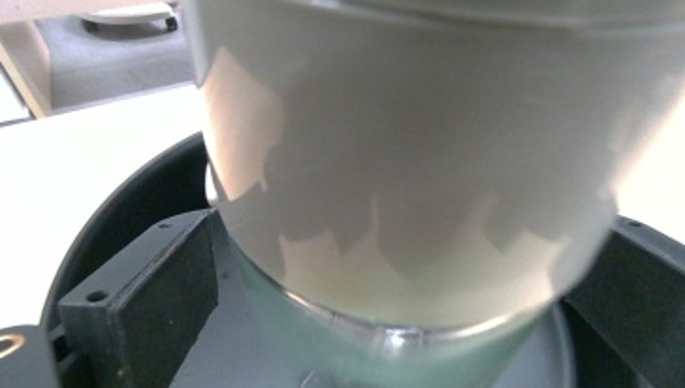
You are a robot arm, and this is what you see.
Of the point at x=247, y=330 and the point at x=650, y=260, the shallower in depth is the point at x=650, y=260.
Measured from the camera, the point at x=70, y=106 sits behind the point at x=70, y=221 by 110 centimeters.
The point at x=232, y=385 is at a depth of 16 centimeters.
